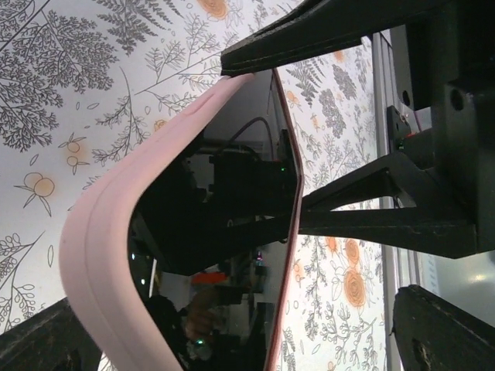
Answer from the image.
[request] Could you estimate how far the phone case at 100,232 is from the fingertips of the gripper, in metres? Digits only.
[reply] 0.058
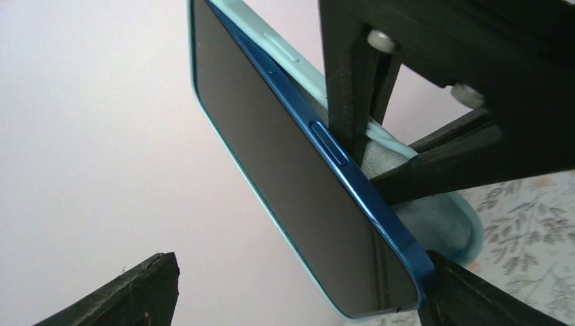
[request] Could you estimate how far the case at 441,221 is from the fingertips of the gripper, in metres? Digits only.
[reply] 0.048
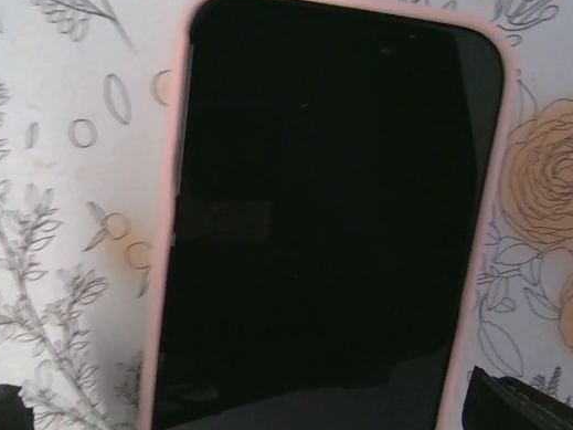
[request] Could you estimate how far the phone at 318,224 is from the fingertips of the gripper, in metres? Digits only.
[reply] 0.044
